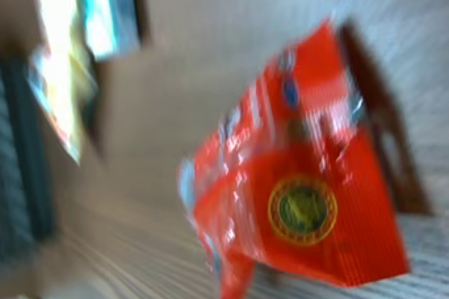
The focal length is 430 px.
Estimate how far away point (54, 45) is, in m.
0.402
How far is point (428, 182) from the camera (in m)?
0.171
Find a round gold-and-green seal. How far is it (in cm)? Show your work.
Position in the image: (303, 202)
Opposite edges: (268, 210), (336, 210)
Size in the image = 336 - 268 = 68 px
Actual size: about 3.0 cm
Depth = focal length * actual size / size in the image = 430 * 3.0 / 68 = 19.0 cm
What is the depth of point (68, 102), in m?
0.417
